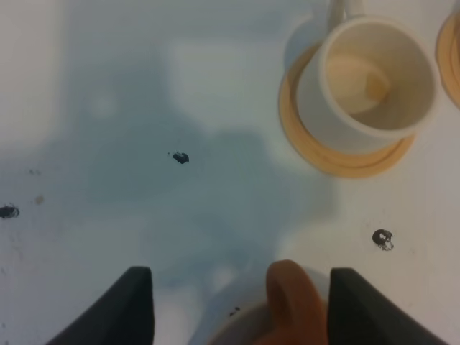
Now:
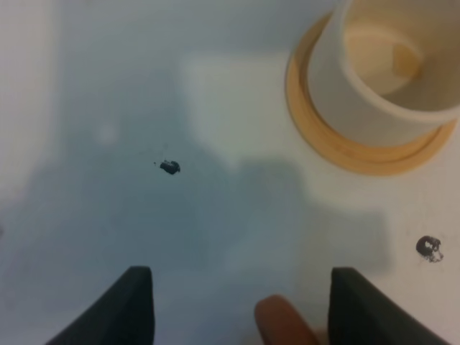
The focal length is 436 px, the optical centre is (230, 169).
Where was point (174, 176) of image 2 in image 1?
[183, 165]
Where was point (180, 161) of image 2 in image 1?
[189, 153]
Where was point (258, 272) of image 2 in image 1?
[245, 247]
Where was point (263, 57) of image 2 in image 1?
[262, 75]
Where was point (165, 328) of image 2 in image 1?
[168, 286]
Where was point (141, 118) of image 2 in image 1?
[160, 116]
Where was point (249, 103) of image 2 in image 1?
[247, 112]
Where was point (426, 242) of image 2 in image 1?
[381, 234]
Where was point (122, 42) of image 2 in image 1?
[148, 53]
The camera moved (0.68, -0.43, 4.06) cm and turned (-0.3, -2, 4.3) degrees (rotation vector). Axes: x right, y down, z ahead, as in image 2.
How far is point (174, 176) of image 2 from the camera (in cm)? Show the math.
Match in image 1: (183, 165)
Lens distortion: small
With the camera's turn undone = (183, 165) rotated by (0.3, 2, -4.3) degrees = (198, 166)
Parallax in x = 198 − 174 = 24 px
Pixels from centre = 198 − 230 = -32 px
Depth = (focal length × move right − pixels from centre × move ahead) / parallax = (436 × 0.68 − (-32) × 4.06) / 24 = (296.48 − (-129.92)) / 24 = 426.4 / 24 = 17.8 cm
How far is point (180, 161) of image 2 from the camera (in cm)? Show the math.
Match in image 1: (189, 153)
Lens distortion: small
With the camera's turn undone = (189, 153) rotated by (0.3, 2, -4.3) degrees = (203, 153)
Parallax in x = 203 − 180 = 23 px
Pixels from centre = 203 − 230 = -27 px
Depth = (focal length × move right − pixels from centre × move ahead) / parallax = (436 × 0.68 − (-27) × 4.06) / 23 = (296.48 − (-109.62)) / 23 = 406.1 / 23 = 17.7 cm
